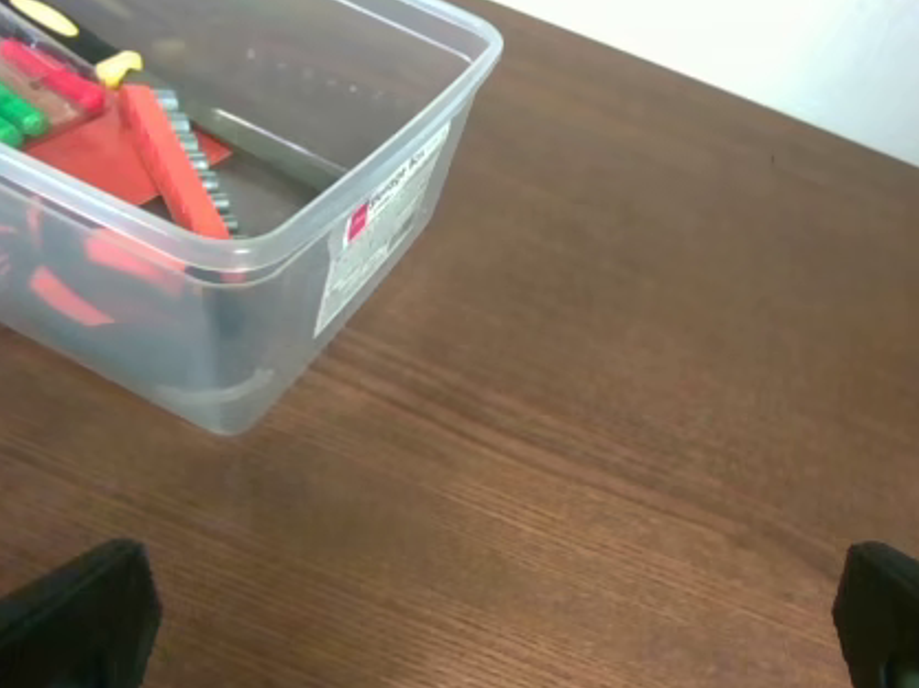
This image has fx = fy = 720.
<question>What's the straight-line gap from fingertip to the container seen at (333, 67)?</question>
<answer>~29.5 centimetres.</answer>
